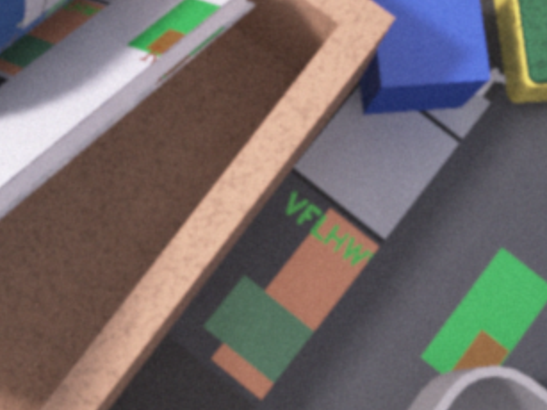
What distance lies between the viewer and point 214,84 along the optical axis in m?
0.43

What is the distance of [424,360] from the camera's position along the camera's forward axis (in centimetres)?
42.4

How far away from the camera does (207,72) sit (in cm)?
43.2

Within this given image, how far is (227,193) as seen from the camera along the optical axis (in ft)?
1.15

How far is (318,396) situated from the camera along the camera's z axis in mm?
418
